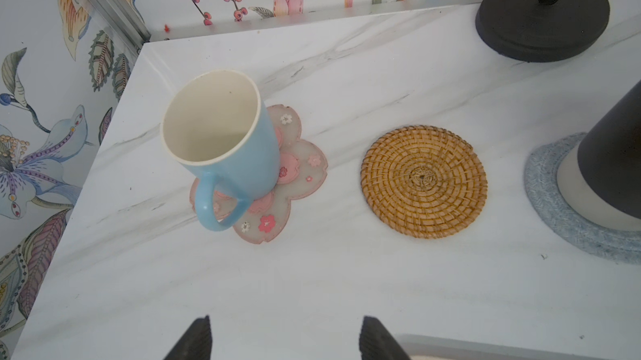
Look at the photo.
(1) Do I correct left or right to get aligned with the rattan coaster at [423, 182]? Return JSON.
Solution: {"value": "right"}
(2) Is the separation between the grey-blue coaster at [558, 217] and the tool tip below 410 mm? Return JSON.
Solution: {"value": true}
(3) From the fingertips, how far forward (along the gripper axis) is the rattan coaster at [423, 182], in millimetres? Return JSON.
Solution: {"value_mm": 163}
